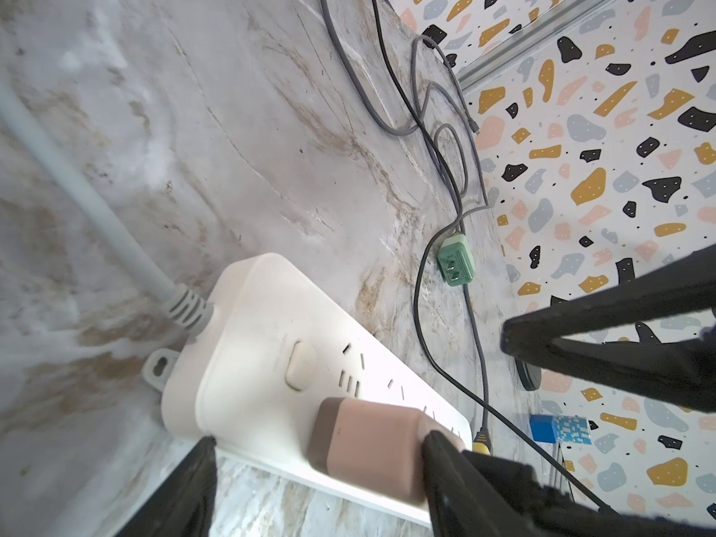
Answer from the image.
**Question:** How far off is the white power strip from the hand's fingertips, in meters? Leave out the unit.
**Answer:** 0.032

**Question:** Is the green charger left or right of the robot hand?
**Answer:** right

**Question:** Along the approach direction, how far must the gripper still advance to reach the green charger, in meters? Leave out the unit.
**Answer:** 0.227

